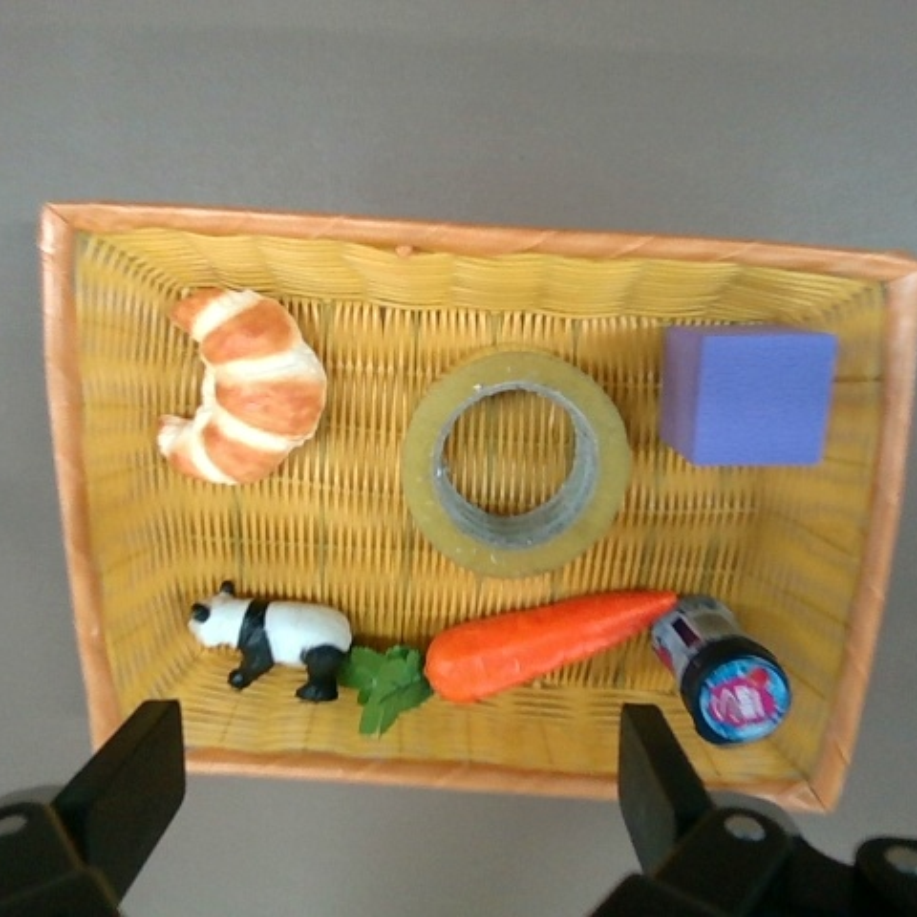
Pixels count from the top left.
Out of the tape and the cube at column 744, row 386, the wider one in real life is the tape.
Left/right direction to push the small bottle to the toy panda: left.
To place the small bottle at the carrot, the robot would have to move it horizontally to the left in the image.
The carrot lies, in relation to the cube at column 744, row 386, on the left side of it in the image.
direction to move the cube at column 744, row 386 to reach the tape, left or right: left
